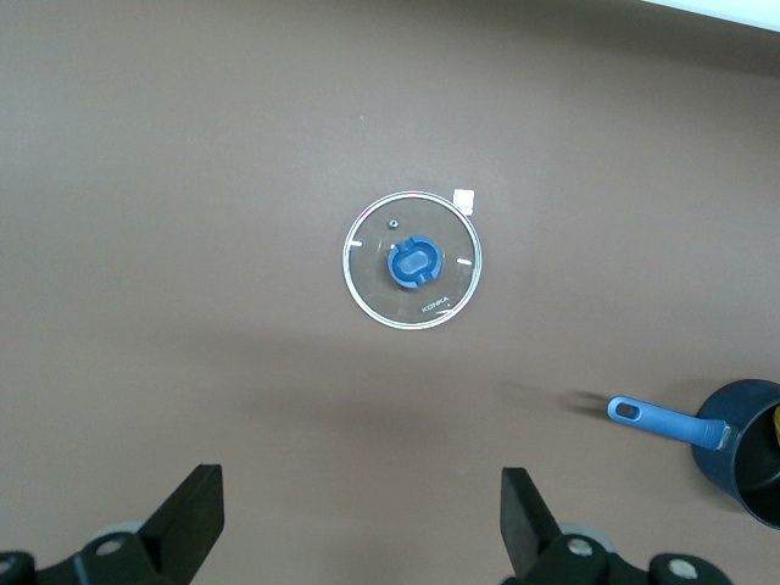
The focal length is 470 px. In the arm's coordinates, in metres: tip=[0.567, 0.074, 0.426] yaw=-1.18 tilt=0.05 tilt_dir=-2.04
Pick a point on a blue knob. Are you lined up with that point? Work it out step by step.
Blue knob: pixel (416, 258)
Where the gripper would land: (375, 305)
Gap right in the image ≈ 0.048 m
Gap up in the image ≈ 0.059 m
Image right, in the arm's axes = (cos(yaw), sin(yaw)) = (cos(-1.18), sin(-1.18)) = (0.381, -0.925)
Image up, in the arm's axes = (-sin(yaw), cos(yaw)) = (0.925, 0.381)
Move = gap right × image right + gap up × image up = 0.048 × (0.381, -0.925) + 0.059 × (0.925, 0.381) = (0.073, -0.022) m
New position = tip + move = (0.567, 0.074) + (0.073, -0.022) = (0.640, 0.052) m
Length of the move = √(0.073² + (-0.022)²) = 0.076 m
Lined up (within 0.02 m)? 0.076 ≥ 0.02, so no
